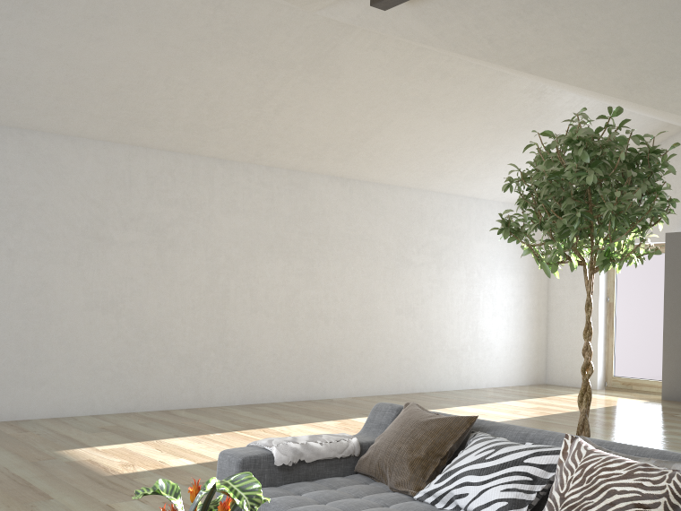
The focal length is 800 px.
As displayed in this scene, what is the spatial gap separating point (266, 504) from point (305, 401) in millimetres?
6632

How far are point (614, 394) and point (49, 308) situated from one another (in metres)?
7.38

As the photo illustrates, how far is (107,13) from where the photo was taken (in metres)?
6.72

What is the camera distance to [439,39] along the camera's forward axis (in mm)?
6772

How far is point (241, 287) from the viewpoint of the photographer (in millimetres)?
9237

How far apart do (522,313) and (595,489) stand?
9.89 m

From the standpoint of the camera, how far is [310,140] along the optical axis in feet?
29.9

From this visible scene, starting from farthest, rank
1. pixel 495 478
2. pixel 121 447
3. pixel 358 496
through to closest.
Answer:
pixel 121 447
pixel 358 496
pixel 495 478

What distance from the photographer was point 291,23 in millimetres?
7195

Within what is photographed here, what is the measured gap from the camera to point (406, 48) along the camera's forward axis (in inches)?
308

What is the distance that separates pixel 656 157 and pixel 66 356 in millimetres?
6436

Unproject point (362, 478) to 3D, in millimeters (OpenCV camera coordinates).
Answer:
(94, 967, 3409)

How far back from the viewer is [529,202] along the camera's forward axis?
340 cm

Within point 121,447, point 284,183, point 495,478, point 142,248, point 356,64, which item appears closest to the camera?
point 495,478

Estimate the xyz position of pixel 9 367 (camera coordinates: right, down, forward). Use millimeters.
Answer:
(-3108, 1065, 7806)

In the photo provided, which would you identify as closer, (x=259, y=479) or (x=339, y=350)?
(x=259, y=479)

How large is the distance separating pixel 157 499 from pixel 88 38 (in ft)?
13.3

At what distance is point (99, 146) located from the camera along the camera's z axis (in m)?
8.39

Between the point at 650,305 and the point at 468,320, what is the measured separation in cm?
264

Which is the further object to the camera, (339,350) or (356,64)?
(339,350)

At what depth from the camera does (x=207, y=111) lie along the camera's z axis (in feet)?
27.0

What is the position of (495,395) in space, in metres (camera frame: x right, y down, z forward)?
(2.07, 1.88, 10.43)

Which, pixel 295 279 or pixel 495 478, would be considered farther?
pixel 295 279
